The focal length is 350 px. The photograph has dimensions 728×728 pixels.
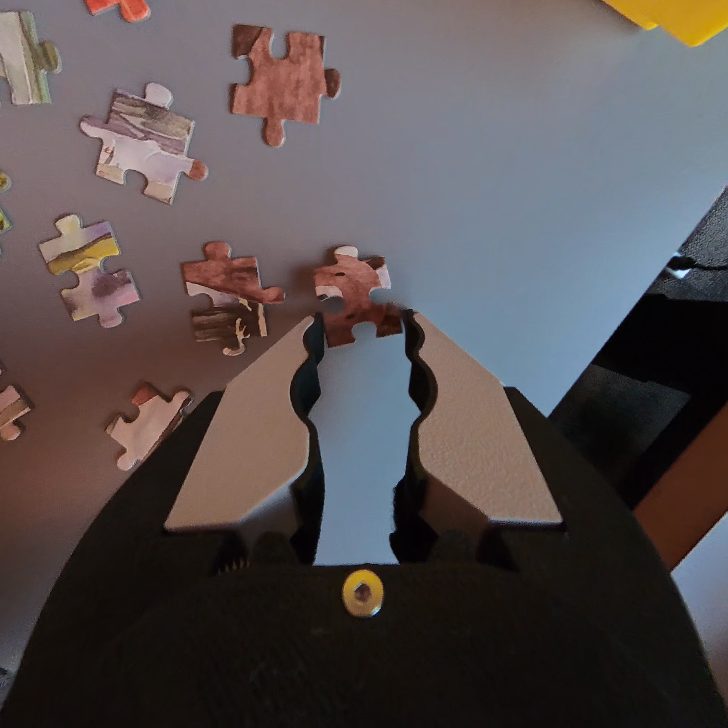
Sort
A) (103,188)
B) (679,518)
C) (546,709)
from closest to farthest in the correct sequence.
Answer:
(546,709)
(103,188)
(679,518)

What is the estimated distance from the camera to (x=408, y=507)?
17.4 cm

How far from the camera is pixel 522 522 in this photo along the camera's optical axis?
0.210ft

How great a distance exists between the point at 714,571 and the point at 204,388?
243 mm

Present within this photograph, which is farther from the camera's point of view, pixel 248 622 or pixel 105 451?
pixel 105 451

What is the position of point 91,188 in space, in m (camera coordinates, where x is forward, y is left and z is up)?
(0.145, 0.113, 0.074)

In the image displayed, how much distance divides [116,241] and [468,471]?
0.542 feet

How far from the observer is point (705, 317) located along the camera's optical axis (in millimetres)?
288

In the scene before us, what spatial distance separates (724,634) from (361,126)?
27.8cm

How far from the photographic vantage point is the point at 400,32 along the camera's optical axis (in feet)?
0.423

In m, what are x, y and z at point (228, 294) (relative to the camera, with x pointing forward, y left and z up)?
(0.153, 0.059, 0.031)

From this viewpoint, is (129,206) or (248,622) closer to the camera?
(248,622)

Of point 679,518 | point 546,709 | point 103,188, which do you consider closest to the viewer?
point 546,709

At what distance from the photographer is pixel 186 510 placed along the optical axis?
67mm

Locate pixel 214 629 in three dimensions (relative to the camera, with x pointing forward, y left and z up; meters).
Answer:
(0.049, 0.020, -0.035)

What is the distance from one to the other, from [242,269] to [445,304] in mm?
90

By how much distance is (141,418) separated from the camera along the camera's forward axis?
0.166m

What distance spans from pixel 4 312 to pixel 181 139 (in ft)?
0.359

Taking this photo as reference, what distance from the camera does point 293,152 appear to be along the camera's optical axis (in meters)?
0.140

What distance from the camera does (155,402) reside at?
164 mm

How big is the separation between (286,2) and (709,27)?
0.464ft

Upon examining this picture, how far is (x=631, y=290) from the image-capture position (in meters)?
0.150
